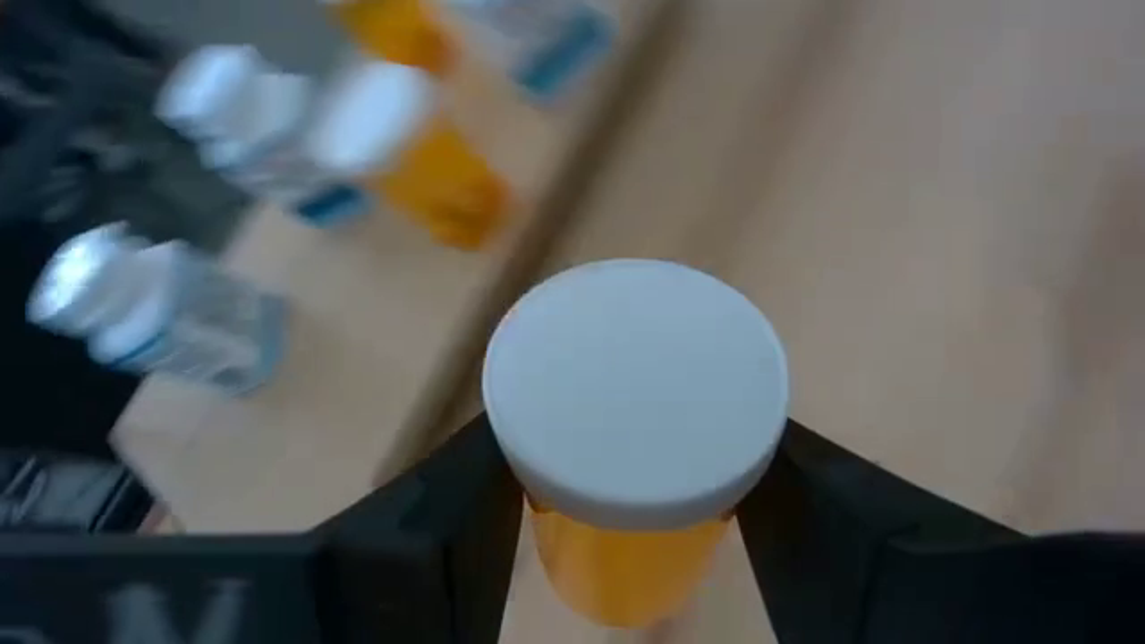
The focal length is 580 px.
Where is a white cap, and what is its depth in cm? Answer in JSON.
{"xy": [634, 376], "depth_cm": 8.1}
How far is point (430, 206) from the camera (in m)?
0.228
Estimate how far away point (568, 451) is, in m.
0.075
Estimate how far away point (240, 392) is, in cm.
28.0
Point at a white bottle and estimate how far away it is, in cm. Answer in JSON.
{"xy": [176, 321], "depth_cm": 23.8}
